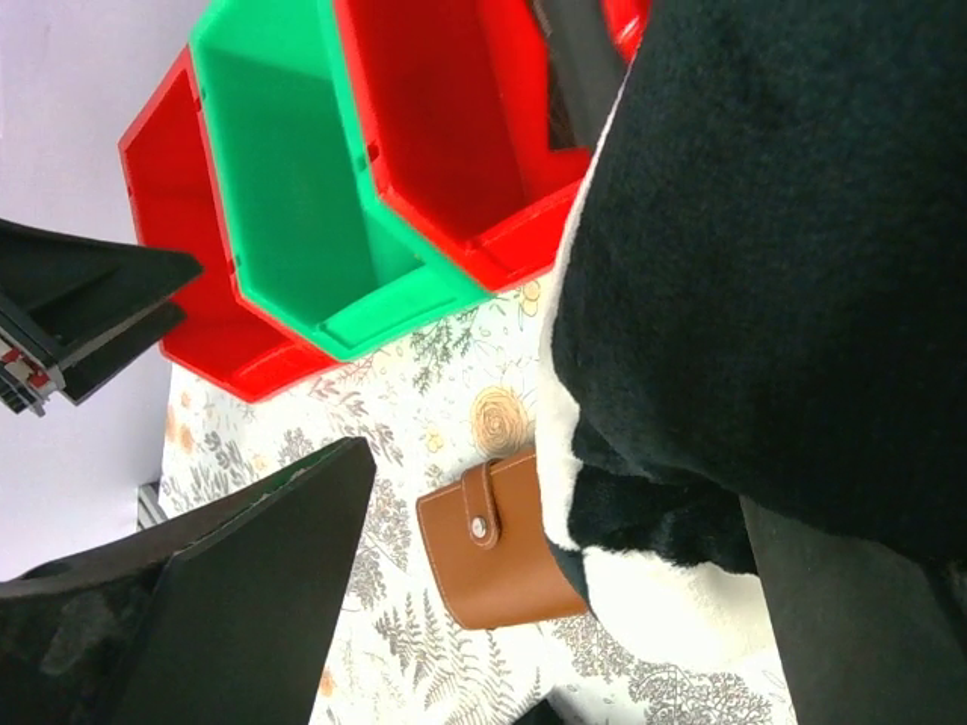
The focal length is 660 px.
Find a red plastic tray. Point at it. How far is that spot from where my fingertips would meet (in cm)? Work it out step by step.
Where the fingertips would meet: at (552, 450), depth ~ 14.9 cm
Red plastic tray: at (227, 343), depth ~ 41.6 cm
Forward = object depth - fingertip depth = 41.6 - 14.9 = 26.7 cm
Right of the fingertips ~ -21.0 cm
Down from the fingertips ~ -3.5 cm
Straight-line distance = sqrt(forward**2 + right**2 + down**2) = sqrt(26.7**2 + (-21.0)**2 + (-3.5)**2) = 34.1 cm
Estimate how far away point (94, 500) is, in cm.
65.0
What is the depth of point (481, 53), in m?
0.293
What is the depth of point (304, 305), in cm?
32.2
